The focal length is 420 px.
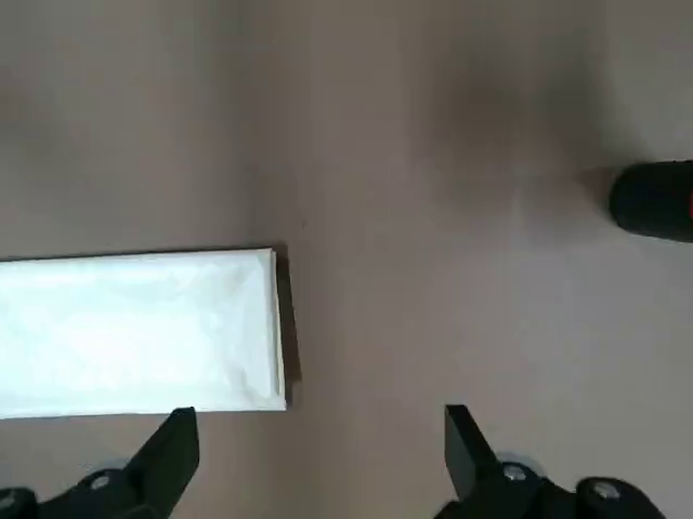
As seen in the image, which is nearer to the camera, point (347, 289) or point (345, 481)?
point (347, 289)

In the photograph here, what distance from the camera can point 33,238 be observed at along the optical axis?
1.952 ft

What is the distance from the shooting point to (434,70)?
1.772ft

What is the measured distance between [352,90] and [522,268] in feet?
1.102

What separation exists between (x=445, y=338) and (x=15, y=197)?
2.103ft

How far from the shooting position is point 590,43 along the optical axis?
0.529m

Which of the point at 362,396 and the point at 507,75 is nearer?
the point at 507,75

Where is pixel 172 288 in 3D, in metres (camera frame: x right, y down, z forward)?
(-0.250, 0.038, 0.598)

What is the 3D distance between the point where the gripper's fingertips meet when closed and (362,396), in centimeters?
49.3

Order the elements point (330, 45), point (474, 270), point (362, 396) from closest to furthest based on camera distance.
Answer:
point (330, 45) < point (474, 270) < point (362, 396)

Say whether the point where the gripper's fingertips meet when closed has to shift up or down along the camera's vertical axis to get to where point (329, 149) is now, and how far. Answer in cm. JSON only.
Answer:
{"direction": "up", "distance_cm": 20.4}

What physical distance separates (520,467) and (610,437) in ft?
2.188

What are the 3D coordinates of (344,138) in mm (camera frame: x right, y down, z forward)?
(-4, -163, 558)

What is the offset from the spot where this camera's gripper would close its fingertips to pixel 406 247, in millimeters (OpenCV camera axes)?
(90, -75, 427)

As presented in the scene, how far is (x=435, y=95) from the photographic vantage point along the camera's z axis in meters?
0.545

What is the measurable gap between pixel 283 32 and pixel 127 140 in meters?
0.254

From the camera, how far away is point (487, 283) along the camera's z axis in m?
0.589

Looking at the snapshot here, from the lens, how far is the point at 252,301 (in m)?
0.588

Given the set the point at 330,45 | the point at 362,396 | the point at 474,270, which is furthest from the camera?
the point at 362,396

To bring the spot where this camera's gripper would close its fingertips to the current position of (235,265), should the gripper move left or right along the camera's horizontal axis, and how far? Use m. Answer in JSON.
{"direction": "left", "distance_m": 0.147}

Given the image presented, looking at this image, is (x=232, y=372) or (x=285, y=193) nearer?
(x=285, y=193)

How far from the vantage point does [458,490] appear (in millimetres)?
123

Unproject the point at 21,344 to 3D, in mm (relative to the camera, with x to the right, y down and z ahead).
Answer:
(-486, 124, 619)

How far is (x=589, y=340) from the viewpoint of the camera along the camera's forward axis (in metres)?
0.599

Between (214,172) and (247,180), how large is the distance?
0.046 metres

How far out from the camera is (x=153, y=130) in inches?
22.17

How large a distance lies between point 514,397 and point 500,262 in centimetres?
20.7
